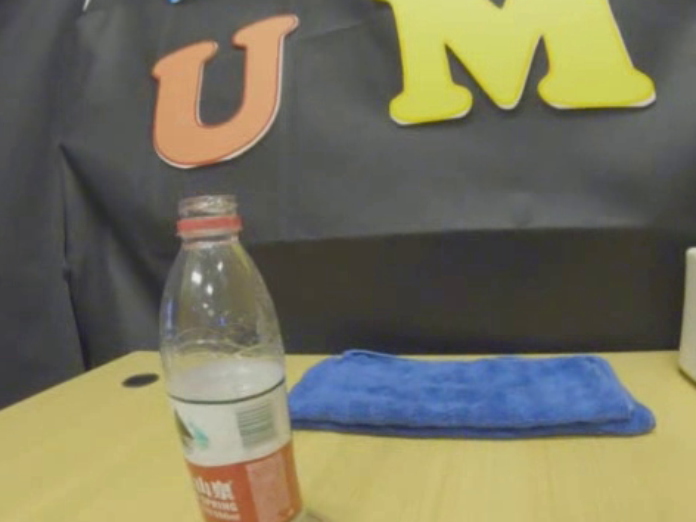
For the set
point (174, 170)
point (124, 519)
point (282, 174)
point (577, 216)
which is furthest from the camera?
point (174, 170)

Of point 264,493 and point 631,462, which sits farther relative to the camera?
point 631,462

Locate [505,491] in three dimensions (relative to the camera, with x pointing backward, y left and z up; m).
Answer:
(-0.288, -0.114, -0.184)

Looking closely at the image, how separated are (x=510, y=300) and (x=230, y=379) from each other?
18.84 inches

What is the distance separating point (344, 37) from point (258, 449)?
69.9cm

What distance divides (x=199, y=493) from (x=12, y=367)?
0.871 m

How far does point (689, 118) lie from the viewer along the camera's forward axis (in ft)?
1.514

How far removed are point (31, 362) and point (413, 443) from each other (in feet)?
2.767

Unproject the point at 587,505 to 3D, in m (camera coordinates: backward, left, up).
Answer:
(-0.251, -0.166, -0.181)

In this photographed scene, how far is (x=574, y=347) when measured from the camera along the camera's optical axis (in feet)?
1.894

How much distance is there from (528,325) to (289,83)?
55.7 centimetres

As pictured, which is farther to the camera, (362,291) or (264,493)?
(362,291)

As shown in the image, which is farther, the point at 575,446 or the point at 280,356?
the point at 575,446

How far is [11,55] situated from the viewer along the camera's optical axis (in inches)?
32.59

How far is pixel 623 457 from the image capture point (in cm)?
30.5

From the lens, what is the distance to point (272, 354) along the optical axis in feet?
0.706

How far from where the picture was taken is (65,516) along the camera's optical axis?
0.868 ft

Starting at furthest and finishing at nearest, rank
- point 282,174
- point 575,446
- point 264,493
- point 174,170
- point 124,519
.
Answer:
point 174,170 > point 282,174 > point 575,446 > point 124,519 > point 264,493

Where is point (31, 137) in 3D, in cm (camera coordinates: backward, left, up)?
(-85.2, 69.5, 34.5)

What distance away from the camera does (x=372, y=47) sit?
66.0 cm

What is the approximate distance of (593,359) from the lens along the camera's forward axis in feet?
1.612

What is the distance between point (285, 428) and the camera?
0.219 metres

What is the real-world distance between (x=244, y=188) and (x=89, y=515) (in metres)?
0.602
